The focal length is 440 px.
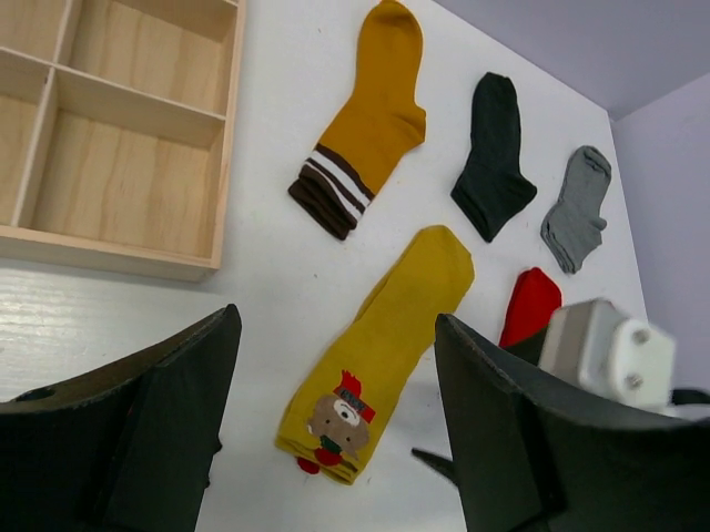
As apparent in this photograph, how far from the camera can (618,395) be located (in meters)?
0.160

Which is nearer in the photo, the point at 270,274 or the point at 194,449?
the point at 194,449

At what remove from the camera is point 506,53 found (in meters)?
0.651

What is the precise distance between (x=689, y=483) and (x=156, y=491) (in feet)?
0.299

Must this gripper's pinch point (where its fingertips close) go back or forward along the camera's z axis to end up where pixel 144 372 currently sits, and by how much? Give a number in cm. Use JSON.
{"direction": "back", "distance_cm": 6.2}

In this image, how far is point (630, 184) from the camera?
30.93 inches

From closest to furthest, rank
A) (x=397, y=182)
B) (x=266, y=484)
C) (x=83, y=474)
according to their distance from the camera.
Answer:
(x=83, y=474) → (x=266, y=484) → (x=397, y=182)

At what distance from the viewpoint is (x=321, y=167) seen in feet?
1.327

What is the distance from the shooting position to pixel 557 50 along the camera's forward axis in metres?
0.667

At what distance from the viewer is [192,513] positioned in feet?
0.360

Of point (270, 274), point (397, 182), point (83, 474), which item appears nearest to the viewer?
point (83, 474)

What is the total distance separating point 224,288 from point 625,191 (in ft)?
2.520

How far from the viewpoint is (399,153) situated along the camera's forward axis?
46.6 centimetres

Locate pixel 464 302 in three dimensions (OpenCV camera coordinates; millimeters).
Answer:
(122, 37, 477)

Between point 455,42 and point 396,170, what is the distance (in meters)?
0.250

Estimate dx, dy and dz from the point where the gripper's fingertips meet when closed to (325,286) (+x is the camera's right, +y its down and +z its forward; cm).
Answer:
(-1.9, -0.2, 23.8)

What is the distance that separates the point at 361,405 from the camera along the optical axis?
36.4 cm

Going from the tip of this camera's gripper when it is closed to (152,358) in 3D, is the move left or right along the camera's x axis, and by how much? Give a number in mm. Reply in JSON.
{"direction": "left", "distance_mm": 39}

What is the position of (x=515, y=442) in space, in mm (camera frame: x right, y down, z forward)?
(28, 30, 76)

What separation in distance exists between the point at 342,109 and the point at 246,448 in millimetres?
326

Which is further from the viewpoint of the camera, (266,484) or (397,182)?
(397,182)

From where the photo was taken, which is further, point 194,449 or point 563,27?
point 563,27

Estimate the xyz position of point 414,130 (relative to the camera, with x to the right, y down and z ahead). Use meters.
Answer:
(0.067, -0.153, 0.479)

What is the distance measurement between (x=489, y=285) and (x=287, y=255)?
255mm

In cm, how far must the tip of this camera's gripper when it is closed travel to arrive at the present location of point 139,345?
20.6

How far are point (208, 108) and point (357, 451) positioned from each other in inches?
12.19

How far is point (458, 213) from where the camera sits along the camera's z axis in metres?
0.506
